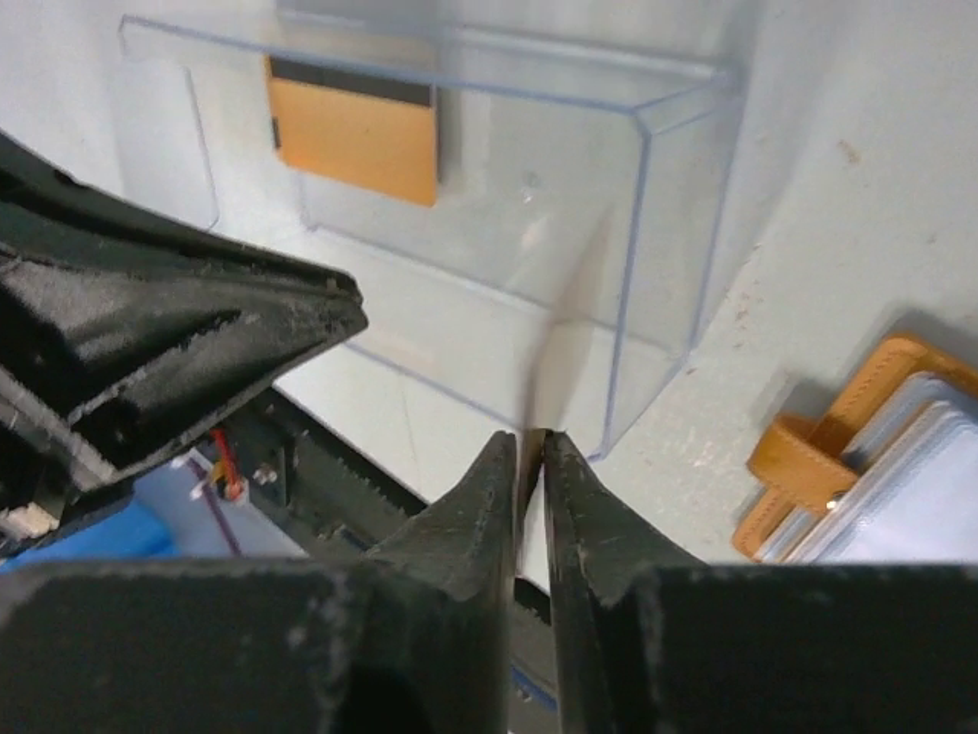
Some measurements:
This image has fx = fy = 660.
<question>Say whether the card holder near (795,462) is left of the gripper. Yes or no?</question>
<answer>no</answer>
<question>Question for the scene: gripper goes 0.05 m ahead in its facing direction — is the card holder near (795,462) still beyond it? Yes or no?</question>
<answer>no</answer>
